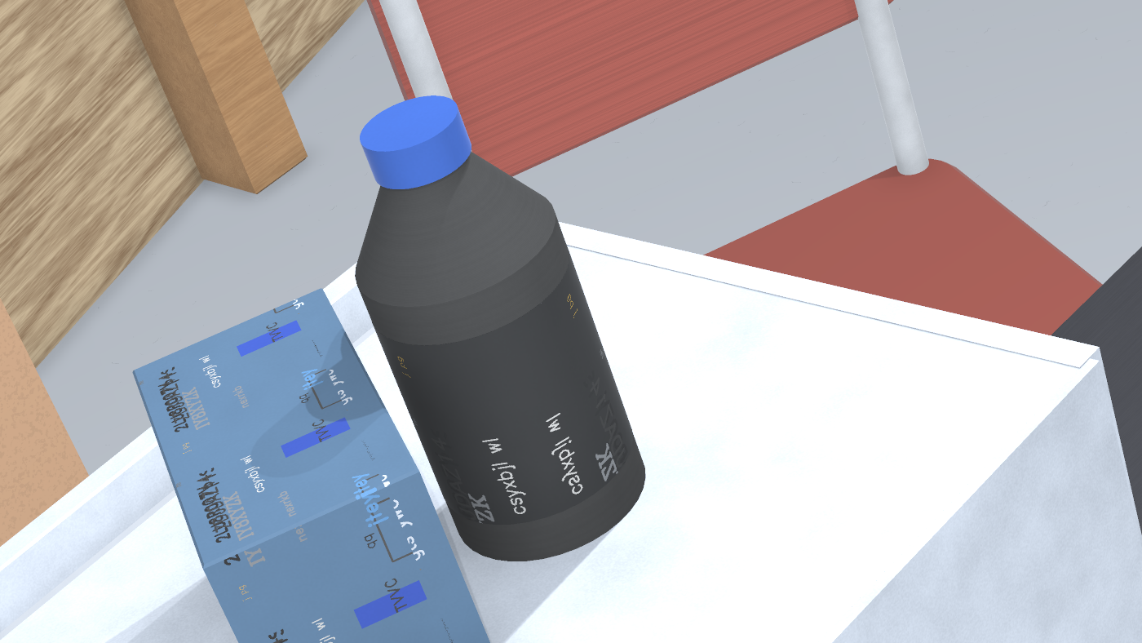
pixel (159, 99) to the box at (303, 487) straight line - 2969 mm
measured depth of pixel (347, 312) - 986 mm
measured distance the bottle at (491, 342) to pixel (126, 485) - 238 mm
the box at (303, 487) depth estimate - 707 mm
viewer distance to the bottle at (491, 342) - 740 mm
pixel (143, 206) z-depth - 3578 mm
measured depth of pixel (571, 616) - 755 mm
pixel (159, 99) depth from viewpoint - 3609 mm
